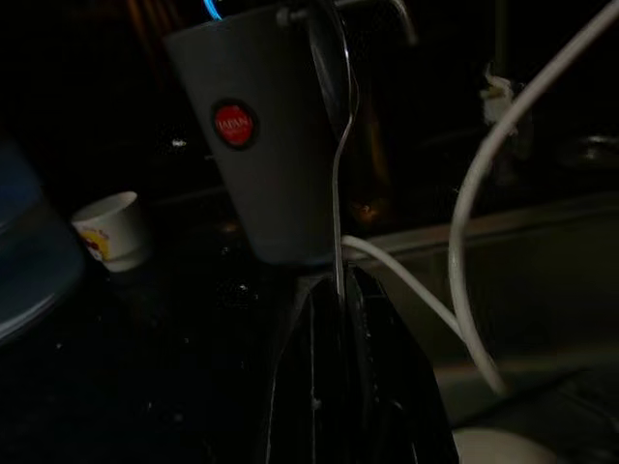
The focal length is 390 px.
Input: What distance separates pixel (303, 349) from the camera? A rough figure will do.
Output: It's 7 cm away.
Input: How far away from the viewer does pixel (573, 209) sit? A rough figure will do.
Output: It's 42 cm away.
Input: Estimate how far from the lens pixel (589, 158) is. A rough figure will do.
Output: 45 cm or so.
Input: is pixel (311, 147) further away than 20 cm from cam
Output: yes
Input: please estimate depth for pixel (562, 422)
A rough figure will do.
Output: Depth: 43 cm.
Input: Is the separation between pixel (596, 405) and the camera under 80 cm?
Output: yes
